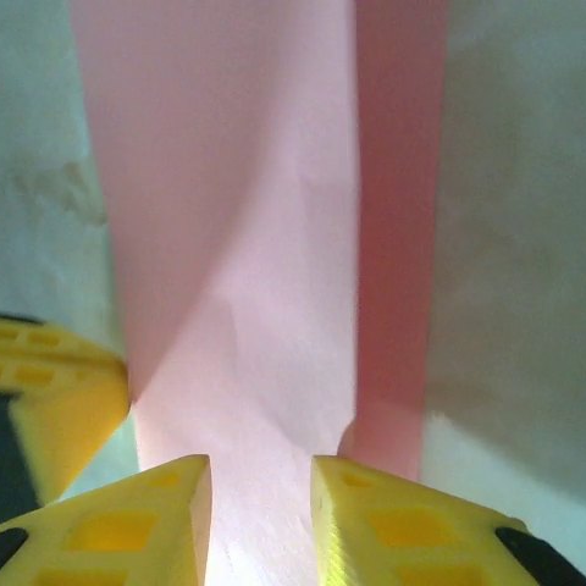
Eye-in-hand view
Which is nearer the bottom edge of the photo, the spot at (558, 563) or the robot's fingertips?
the spot at (558, 563)
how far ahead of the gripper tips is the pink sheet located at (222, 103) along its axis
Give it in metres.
approx. 0.052 m
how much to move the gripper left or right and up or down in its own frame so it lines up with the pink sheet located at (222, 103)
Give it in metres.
0.009 m left, then 0.065 m up
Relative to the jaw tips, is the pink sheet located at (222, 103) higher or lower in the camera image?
higher
